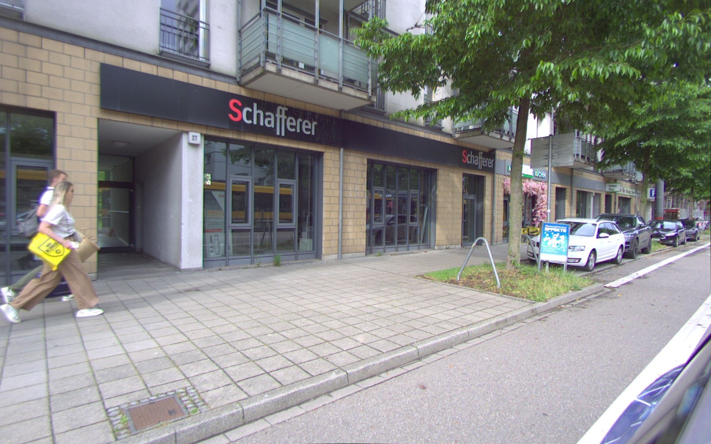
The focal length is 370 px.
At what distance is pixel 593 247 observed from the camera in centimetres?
1055

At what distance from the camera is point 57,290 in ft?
15.7

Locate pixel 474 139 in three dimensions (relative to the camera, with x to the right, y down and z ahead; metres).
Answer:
(4.94, -3.00, 14.61)

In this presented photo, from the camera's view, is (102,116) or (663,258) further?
(663,258)

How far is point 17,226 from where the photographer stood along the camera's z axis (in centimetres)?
502

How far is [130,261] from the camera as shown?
31.0ft

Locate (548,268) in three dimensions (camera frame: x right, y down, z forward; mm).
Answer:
(5387, 1335, 9989)

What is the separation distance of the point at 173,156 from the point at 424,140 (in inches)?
322

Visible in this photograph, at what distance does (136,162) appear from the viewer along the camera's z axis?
38.2 ft

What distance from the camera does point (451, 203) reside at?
46.8 feet

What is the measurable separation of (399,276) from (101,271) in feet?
20.9

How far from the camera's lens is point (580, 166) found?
23342 mm

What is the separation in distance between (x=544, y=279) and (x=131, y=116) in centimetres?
897

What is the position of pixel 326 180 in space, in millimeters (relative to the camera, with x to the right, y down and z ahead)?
(-684, -1022, 10394)

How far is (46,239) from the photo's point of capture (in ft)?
14.2

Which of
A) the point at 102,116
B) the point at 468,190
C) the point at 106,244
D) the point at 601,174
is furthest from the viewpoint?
the point at 601,174

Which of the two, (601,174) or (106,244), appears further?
(601,174)

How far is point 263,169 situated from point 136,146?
852cm

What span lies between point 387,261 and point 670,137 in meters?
15.2

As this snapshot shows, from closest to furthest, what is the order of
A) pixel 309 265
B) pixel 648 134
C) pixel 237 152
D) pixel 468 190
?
1. pixel 309 265
2. pixel 237 152
3. pixel 468 190
4. pixel 648 134

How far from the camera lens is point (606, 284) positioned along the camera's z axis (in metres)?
8.22

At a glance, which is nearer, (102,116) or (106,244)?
(102,116)

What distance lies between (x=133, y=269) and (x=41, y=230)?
13.3ft
